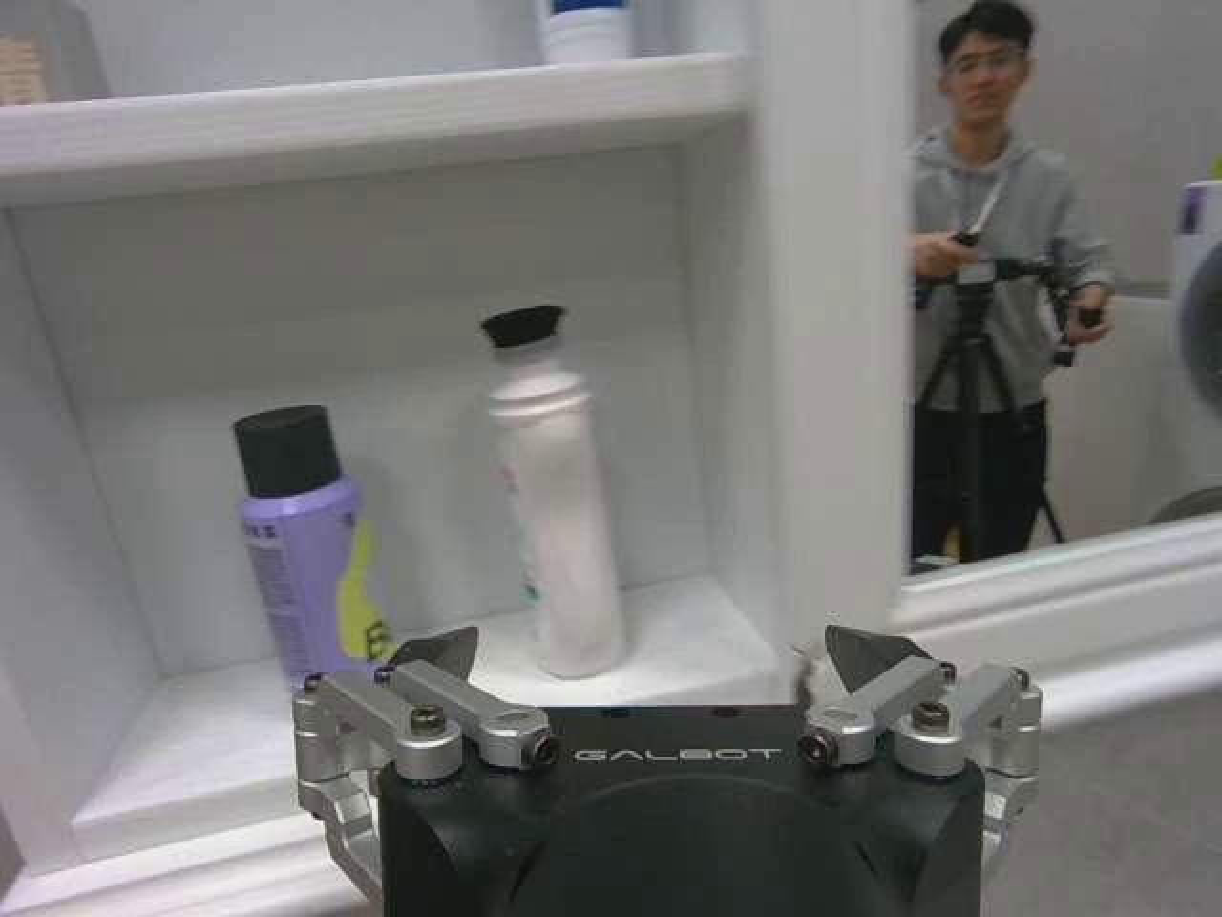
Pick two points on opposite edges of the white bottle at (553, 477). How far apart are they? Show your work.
True size: about 14.5 cm
Edges: (521, 311), (591, 675)
Size in pixels = sqrt((591 - 521)^2 + (675 - 311)^2) = 371 px
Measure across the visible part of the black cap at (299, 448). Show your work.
True size: about 3.0 cm
Edges: (243, 462), (332, 440)
Size in pixels = sqrt((332 - 243)^2 + (462 - 440)^2) = 92 px
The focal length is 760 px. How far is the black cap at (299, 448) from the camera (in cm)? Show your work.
Distance from the camera = focal length * true size / size in pixels = 760 * 3.0 / 92 = 24.8 cm
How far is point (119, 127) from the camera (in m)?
0.20
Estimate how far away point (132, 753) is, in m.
0.29
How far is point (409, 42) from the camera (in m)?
0.28
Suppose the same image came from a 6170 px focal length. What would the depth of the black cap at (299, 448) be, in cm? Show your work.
Distance from the camera = focal length * true size / size in pixels = 6170 * 3.0 / 92 = 201.2 cm
